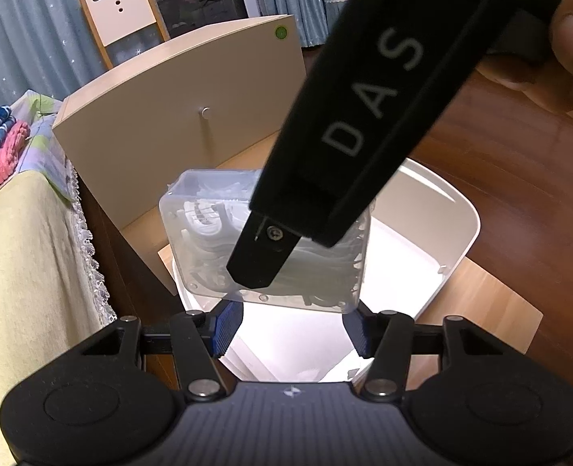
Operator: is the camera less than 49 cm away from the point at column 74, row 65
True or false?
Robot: false
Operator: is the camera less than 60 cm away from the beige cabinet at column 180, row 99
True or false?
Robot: true
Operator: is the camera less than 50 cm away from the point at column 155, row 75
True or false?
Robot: true
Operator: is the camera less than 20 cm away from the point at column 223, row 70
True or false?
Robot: false
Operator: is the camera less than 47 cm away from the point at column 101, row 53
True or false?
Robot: false
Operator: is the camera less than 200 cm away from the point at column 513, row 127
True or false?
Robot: true
